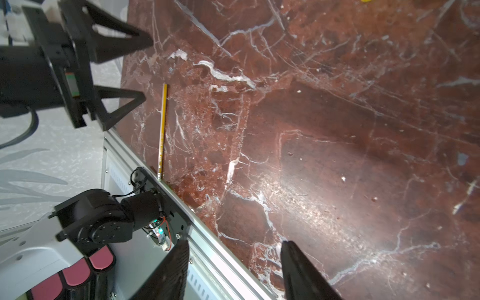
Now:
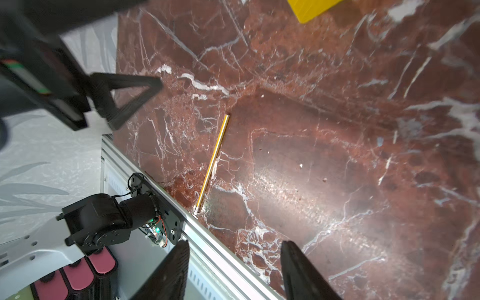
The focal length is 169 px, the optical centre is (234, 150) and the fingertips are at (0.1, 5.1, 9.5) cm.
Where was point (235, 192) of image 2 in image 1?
[255, 201]
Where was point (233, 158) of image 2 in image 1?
[255, 162]
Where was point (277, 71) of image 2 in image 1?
[322, 62]
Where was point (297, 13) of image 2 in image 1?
out of view
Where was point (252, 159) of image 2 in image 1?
[279, 165]
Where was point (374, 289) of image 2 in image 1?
out of view
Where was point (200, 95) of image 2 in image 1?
[219, 86]
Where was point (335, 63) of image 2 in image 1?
[406, 54]
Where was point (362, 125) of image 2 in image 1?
[437, 136]
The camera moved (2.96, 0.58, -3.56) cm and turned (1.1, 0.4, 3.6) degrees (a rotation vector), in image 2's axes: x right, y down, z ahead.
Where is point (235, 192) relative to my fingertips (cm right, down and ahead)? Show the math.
In image 1: (255, 201)
Lens distortion: small
With the camera's turn undone = (255, 201) rotated by (-1.1, -0.4, -3.6) degrees = (257, 203)
Disparity in x = 257 − 235 = 22 px
Pixels from centre = 257 − 234 = 23 px
Depth = (focal length × move right − pixels from centre × move ahead) / disparity = (169 × 2.96 − 23 × (-3.56)) / 22 = (500.24 − (-81.88)) / 22 = 582.12 / 22 = 26.5 cm
Right of the camera ≈ 0.2 cm
Down from the camera ≈ 6.2 cm
Offset = (right, down, depth) − fingertips = (0.2, 6.2, 26.5) − (0.1, 5.1, 9.5) = (0.1, 1.1, 17.0) cm
Would closing now pinch that exact spot? no
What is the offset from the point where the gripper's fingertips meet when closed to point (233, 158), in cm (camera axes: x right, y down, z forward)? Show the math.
In image 1: (255, 162)
Lens distortion: small
With the camera's turn undone = (255, 162) rotated by (-1.1, -0.4, -3.6) degrees = (255, 164)
Disparity in x = 255 − 233 = 22 px
Pixels from centre = 255 − 234 = 21 px
Depth = (focal length × move right − pixels from centre × move ahead) / disparity = (169 × 2.96 − 21 × (-3.56)) / 22 = (500.24 − (-74.76)) / 22 = 575 / 22 = 26.1 cm
Right of the camera = (x − centre x) × depth / focal length = (233 − 234) × 26.1 / 169 = -0.2 cm
Down from the camera = (y − centre y) × depth / focal length = (158 − 150) × 26.1 / 169 = 1.2 cm
Offset = (right, down, depth) − fingertips = (-0.2, 1.2, 26.1) − (0.1, 5.1, 9.5) = (-0.3, -3.9, 16.6) cm
Would closing now pinch that exact spot? no
